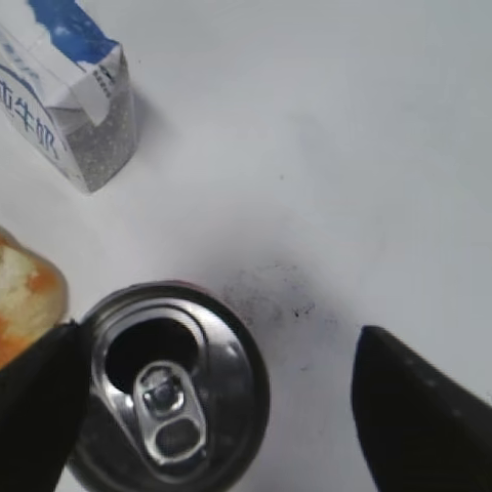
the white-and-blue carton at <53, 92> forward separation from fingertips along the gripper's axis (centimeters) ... 9.2
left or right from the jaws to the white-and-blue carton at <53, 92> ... left
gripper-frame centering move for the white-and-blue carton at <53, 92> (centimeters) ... 6.0 to the left; 5.5 up
